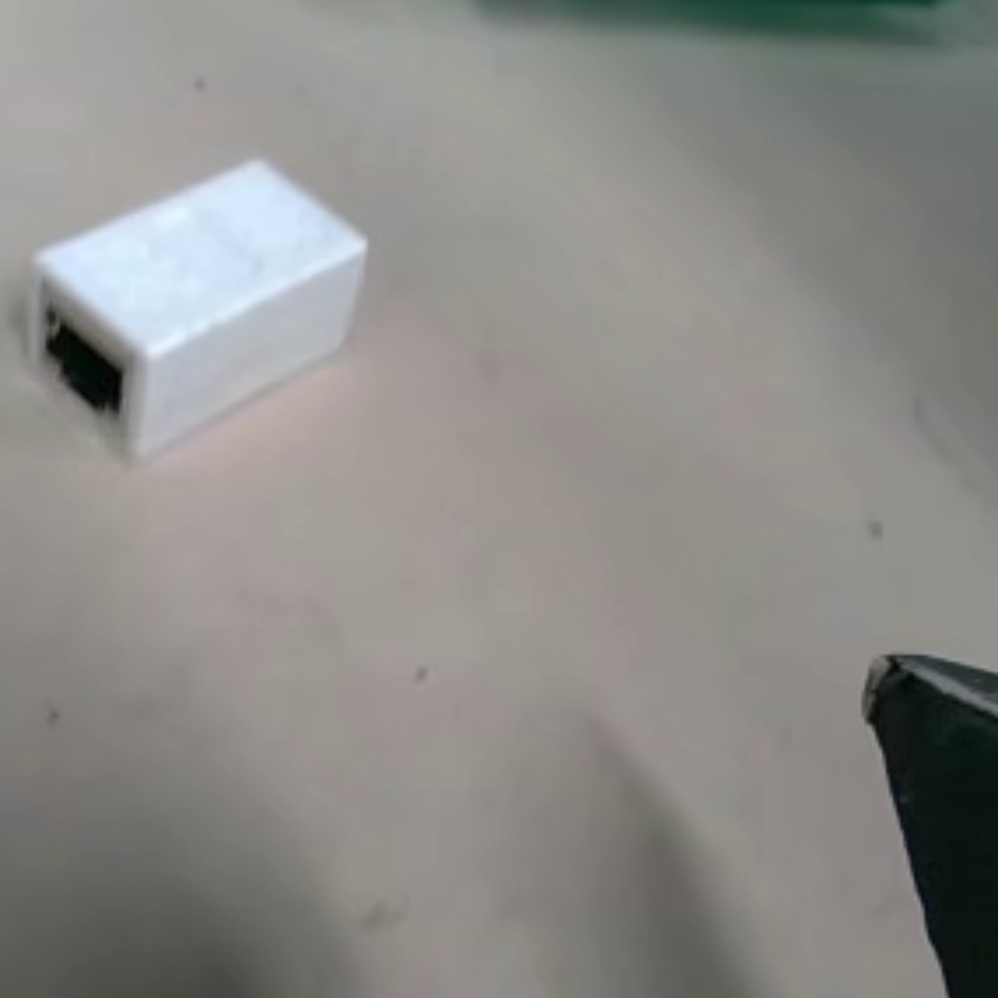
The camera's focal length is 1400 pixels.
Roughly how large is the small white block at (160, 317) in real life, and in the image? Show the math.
Actual size ≈ 3.7 cm
Endpoints: (59, 374), (337, 219)
Apparent size = √((337 − 59)² + (374 − 219)²) = 318 px
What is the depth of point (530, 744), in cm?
13.9
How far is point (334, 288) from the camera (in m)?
0.162
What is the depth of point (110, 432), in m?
0.154
